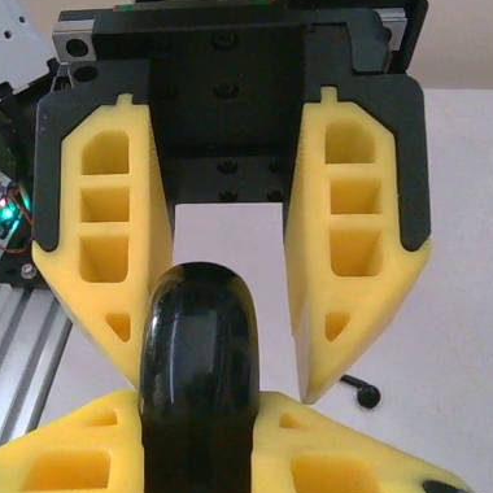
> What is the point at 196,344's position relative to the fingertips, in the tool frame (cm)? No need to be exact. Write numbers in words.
left by zero centimetres, then up by two centimetres, then back by one centimetre
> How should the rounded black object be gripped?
Gently but firmly, from both sides
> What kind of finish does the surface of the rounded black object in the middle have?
Glossy
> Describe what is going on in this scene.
A rounded black object stands between yellow fingers at the bottom of the view, while another pair of yellow fingers on a black mount is open above it. Behind them is a pale surface with a small black item on the right. A metal rail and some electronics with a lit green light are on the left.
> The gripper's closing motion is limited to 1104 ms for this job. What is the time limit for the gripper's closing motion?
1104 ms
